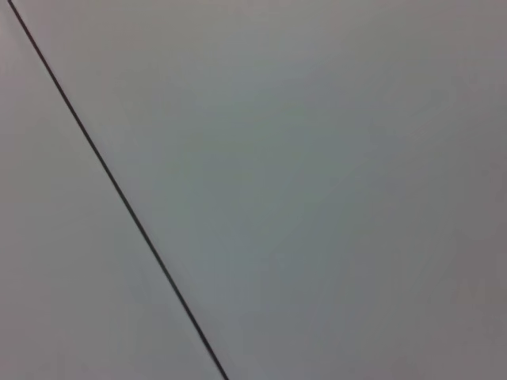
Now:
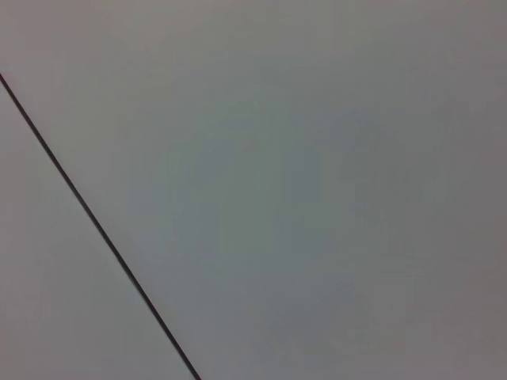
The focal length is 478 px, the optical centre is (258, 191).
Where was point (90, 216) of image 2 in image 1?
[178, 295]
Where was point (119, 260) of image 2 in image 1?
[202, 338]
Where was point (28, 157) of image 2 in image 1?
[126, 239]
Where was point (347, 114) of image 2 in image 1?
[420, 203]
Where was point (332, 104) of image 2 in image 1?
[405, 194]
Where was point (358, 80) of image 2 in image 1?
[430, 171]
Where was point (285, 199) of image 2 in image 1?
[360, 285]
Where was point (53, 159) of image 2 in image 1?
[147, 241]
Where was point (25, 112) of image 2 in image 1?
[125, 198]
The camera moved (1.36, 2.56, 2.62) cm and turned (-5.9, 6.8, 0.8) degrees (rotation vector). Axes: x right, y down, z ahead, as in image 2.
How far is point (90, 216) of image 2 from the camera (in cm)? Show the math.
Match in image 1: (178, 295)
Lens distortion: small
Without the rotation = (178, 295) rotated by (5.9, -6.8, -0.8) degrees = (121, 248)
Disparity in y = 248 − 216 = 32 px
Pixels from centre = 248 − 191 = 57 px
Depth = (focal length × move down − pixels from centre × move ahead) ÷ disparity = (478 × 2.56 − 57 × 2.62) ÷ 32 = (1223.68 − 149.34) ÷ 32 = 1074.34 ÷ 32 = 33.6 cm
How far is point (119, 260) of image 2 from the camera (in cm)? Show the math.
Match in image 1: (202, 338)
Lens distortion: small
Without the rotation = (202, 338) rotated by (5.9, -6.8, -0.8) degrees = (147, 289)
Disparity in y = 289 − 260 = 29 px
Pixels from centre = 289 − 191 = 98 px
Depth = (focal length × move down − pixels from centre × move ahead) ÷ disparity = (478 × 2.56 − 98 × 2.62) ÷ 29 = (1223.68 − 256.76) ÷ 29 = 966.92 ÷ 29 = 33.3 cm
